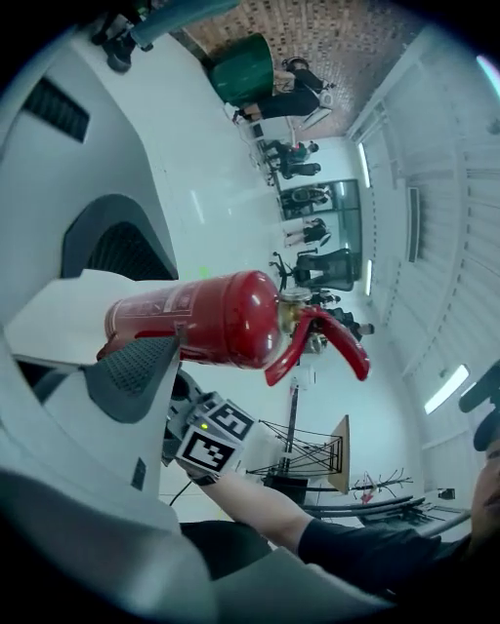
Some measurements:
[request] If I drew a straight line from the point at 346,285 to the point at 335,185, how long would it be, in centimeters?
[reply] The distance is about 419 cm.
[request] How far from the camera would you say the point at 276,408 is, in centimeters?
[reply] The camera is 173 cm from the point at 276,408.
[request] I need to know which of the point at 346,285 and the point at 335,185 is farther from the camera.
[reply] The point at 335,185 is the farther one.
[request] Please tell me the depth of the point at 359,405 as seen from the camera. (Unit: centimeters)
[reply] It's 239 cm away.
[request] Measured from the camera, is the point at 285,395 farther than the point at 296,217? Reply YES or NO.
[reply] NO
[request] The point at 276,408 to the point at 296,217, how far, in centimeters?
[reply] Straight line: 509 cm.
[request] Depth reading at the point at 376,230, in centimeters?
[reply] It's about 347 cm away.
